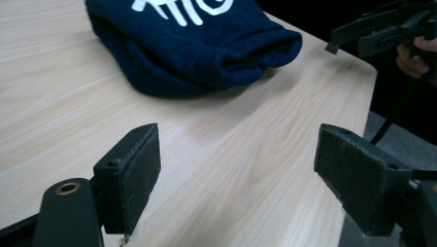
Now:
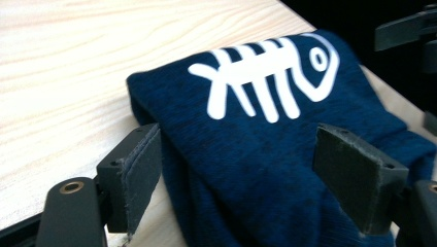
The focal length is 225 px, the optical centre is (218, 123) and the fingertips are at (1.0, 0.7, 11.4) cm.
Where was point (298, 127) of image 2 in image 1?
[203, 30]
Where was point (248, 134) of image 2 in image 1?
[167, 28]
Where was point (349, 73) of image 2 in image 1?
[243, 4]
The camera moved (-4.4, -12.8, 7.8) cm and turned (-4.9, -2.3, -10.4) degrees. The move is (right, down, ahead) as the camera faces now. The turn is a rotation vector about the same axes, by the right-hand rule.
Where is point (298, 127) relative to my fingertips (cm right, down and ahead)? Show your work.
In image 1: (203, 30)
Lens distortion: small
With the camera's turn undone = (203, 30) rotated by (4.9, 2.3, 10.4) degrees = (231, 6)
Shift in y = 6 - 127 = -121 px
Pixels from centre = 6 - 123 = -117 px
Depth = (focal length * move down - pixels from centre * move ahead) / shift = (225 * (-12.8) - (-117) * 7.8) / (-121) = (-2880 - (-912.6)) / (-121) = -1967.4 / (-121) = 16.3 cm
Right of the camera = (x - centre x) * depth / focal length = (298 - 218) * 16.3 / 225 = 5.8 cm
Down from the camera = (y - centre y) * depth / focal length = (127 - 123) * 16.3 / 225 = 0.3 cm
From the fingertips = (right, down, depth) - fingertips = (5.8, 0.3, 16.3) - (1.0, 0.7, 11.4) = (4.8, -0.4, 4.9) cm
Between the fingers? no
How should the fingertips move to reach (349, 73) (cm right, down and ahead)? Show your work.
In image 1: (243, 4)
Lens distortion: small
With the camera's turn undone = (243, 4) rotated by (4.9, 2.3, 10.4) degrees = (278, -15)
Shift in y = -15 - 73 = -88 px
Pixels from centre = -15 - 123 = -138 px
Depth = (focal length * move down - pixels from centre * move ahead) / shift = (225 * (-12.8) - (-138) * 7.8) / (-88) = (-2880 - (-1076.4)) / (-88) = -1803.6 / (-88) = 20.5 cm
Right of the camera: about 12.1 cm
Down from the camera: about -4.6 cm
From the fingertips = (right, down, depth) - fingertips = (12.1, -4.6, 20.5) - (1.0, 0.7, 11.4) = (11.1, -5.3, 9.1) cm
Between the fingers? no
